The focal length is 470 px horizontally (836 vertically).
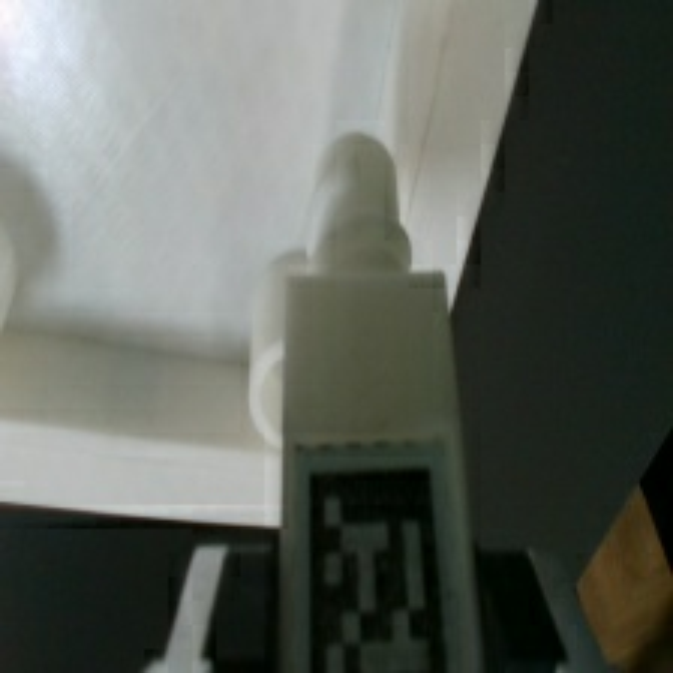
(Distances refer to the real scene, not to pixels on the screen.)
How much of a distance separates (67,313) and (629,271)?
216 mm

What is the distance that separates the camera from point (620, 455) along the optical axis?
0.791ft

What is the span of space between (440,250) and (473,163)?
18 mm

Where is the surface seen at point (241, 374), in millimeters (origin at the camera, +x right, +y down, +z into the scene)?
(-38, 9, 183)

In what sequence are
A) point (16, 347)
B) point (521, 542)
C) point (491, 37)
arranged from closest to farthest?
1. point (491, 37)
2. point (16, 347)
3. point (521, 542)

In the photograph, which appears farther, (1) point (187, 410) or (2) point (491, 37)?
(1) point (187, 410)

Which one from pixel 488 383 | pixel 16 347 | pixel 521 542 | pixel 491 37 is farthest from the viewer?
pixel 521 542

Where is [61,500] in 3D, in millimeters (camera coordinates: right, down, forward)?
(-103, 35, 175)

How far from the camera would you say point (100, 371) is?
17.3 cm

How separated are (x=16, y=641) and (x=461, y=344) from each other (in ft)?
0.855

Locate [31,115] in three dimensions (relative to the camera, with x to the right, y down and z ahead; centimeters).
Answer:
(-9.5, -3.7, 14.6)

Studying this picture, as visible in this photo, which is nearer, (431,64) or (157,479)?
(431,64)

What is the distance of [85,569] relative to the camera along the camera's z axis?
0.801 ft

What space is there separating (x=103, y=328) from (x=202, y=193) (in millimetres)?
50

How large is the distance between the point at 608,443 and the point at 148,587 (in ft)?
0.789

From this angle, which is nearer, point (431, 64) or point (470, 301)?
point (431, 64)

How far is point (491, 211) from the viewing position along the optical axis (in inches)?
6.91

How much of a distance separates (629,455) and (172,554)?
235 millimetres

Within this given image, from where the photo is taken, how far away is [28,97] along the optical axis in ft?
0.470

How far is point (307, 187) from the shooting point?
164mm

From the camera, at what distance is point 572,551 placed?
0.274m

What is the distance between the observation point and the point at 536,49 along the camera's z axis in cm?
15.1

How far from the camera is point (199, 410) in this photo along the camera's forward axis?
173 mm
